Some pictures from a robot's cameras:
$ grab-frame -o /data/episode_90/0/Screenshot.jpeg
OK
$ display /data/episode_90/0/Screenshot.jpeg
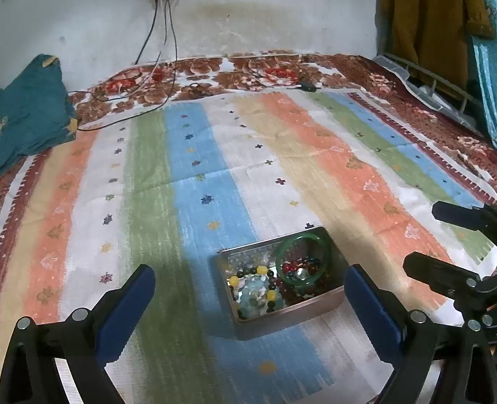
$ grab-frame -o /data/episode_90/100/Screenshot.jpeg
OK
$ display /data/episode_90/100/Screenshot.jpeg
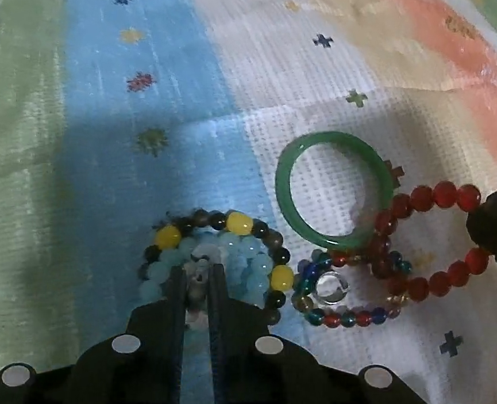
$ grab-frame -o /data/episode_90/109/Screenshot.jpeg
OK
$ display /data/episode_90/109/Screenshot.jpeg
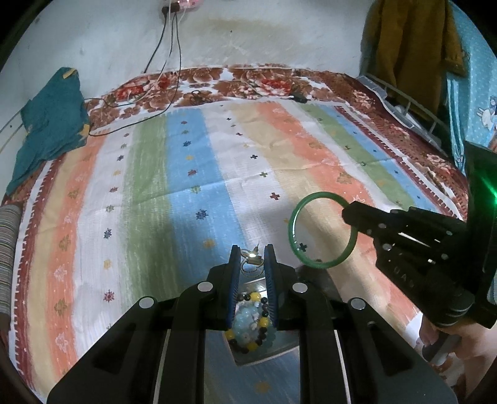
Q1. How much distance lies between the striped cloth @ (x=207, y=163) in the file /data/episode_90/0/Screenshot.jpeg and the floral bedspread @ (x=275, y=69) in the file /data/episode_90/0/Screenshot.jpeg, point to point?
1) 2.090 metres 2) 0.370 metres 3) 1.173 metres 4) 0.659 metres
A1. 4)

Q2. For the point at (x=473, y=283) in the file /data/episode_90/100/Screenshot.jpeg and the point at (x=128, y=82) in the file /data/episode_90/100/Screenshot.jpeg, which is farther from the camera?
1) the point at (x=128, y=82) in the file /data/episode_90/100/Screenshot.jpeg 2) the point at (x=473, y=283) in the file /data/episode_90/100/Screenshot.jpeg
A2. 1)

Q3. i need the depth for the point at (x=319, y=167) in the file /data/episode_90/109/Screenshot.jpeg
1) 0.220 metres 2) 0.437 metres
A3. 2)

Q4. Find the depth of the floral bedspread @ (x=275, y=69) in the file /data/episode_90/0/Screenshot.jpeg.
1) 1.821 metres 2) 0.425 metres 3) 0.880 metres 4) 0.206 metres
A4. 3)

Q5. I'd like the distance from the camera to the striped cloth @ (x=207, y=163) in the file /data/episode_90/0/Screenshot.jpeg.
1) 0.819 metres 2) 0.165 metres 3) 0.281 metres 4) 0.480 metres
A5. 4)

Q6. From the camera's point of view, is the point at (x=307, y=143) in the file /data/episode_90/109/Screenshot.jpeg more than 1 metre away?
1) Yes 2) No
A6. 2)

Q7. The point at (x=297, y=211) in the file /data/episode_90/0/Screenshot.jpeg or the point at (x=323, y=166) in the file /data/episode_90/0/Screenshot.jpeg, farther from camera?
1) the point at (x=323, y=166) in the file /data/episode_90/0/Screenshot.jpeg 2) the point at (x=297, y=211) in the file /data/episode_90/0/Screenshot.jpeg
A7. 1)

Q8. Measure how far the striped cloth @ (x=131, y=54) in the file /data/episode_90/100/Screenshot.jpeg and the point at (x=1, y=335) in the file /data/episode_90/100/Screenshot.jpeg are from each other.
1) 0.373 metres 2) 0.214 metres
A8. 2)

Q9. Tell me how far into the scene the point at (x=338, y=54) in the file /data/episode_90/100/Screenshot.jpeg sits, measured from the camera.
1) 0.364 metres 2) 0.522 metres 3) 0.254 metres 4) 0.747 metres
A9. 3)

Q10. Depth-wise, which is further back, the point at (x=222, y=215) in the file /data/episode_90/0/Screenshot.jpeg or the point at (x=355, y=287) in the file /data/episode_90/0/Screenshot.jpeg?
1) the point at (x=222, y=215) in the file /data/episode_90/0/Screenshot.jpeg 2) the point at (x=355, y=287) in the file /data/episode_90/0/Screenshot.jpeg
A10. 1)

